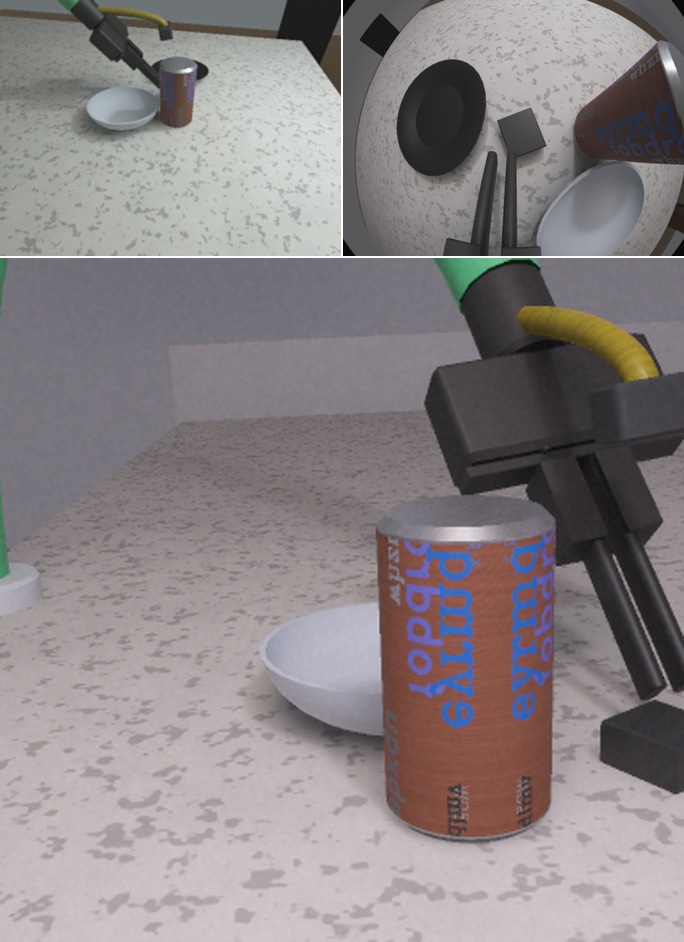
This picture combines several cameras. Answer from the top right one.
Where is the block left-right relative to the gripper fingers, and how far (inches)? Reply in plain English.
The arm's lateral step to align the jaws with the block is 0.7 inches right.
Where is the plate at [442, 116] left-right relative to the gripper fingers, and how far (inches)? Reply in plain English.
The arm's lateral step to align the jaws with the plate at [442, 116] is 3.3 inches left.
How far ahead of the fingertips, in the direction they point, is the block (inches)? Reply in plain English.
Moving straight along its axis, the tool tip reaches the level of the block after 0.7 inches.
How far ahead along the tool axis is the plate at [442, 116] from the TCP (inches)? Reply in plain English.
The along-axis distance from the fingertips to the plate at [442, 116] works out to 2.0 inches.
